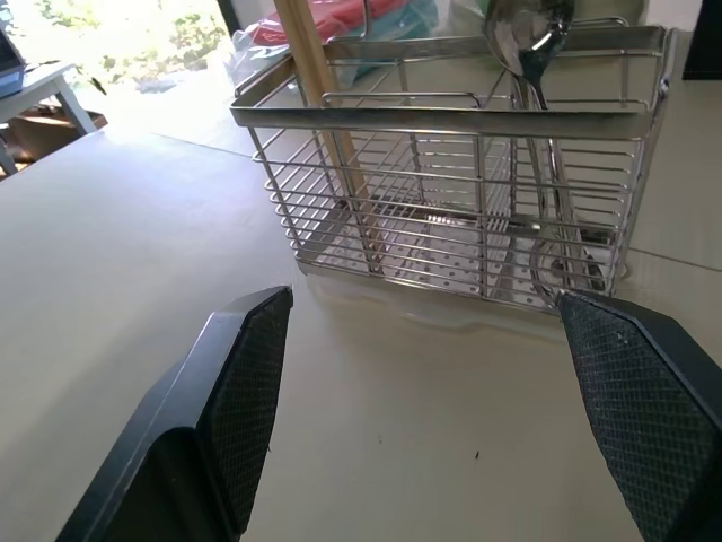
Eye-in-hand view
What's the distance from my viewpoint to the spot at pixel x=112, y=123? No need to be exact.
approx. 0.72 m
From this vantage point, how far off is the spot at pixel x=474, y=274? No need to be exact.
approx. 0.29 m
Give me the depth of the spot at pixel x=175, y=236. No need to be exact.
approx. 0.43 m
